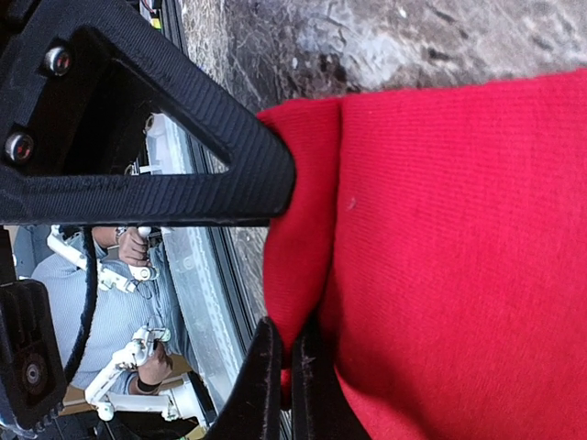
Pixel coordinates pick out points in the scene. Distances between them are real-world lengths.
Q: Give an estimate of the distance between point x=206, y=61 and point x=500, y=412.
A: 7.3 inches.
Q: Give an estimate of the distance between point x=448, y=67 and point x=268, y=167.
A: 1.7 inches.
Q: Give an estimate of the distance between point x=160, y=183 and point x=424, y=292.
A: 2.2 inches.
